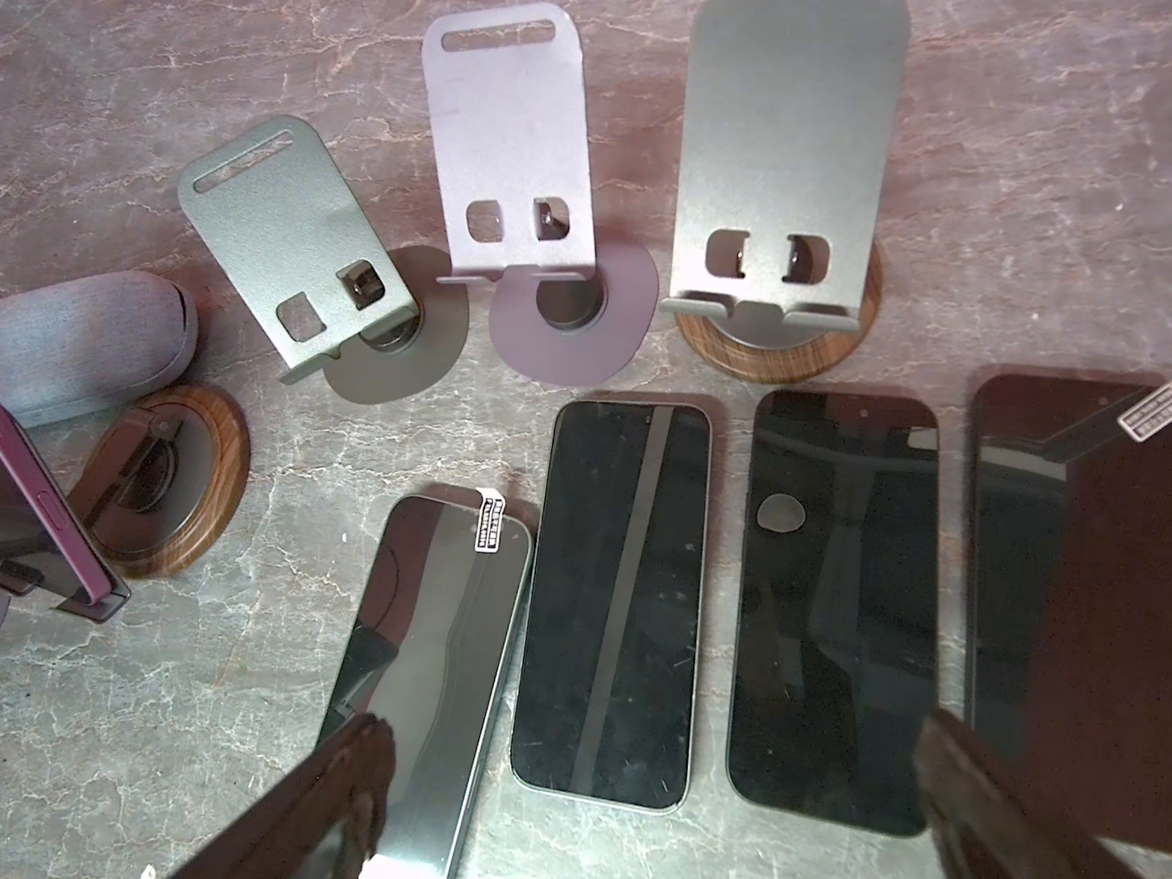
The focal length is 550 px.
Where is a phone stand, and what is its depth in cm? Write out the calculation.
Pixel: (799, 44)
Edge pixels: (681, 164), (880, 185)
Apparent span = √((880 − 681)² + (185 − 164)²) = 200 px
True span ≈ 6.7 cm
Distance = focal length × true span ÷ apparent span = 550 × 6.7 ÷ 200 = 18.4 cm
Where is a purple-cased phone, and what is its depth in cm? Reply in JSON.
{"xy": [40, 539], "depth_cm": 21.5}
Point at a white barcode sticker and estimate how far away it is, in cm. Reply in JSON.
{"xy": [1170, 401], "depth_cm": 20.2}
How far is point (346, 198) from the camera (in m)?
0.216
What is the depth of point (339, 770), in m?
0.086
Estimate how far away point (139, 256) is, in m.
0.329
